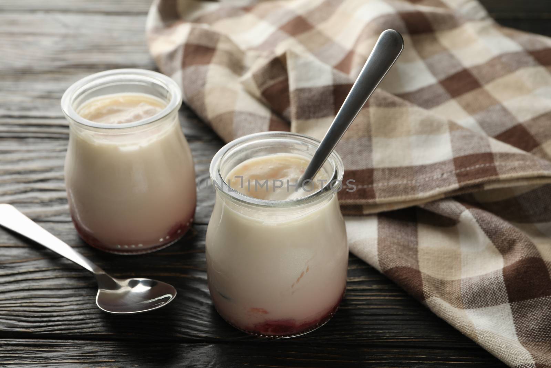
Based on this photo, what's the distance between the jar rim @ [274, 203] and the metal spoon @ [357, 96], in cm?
That's roughly 6.1cm.
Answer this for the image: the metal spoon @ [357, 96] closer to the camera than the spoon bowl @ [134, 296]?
yes
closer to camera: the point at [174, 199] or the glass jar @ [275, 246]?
I'd say the glass jar @ [275, 246].
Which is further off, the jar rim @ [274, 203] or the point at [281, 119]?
That would be the point at [281, 119].
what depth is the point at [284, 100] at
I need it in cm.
Estimated at 58.2cm.
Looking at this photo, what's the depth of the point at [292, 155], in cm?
44.9cm.
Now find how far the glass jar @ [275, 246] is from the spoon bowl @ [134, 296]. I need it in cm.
Estimated: 9.2cm.
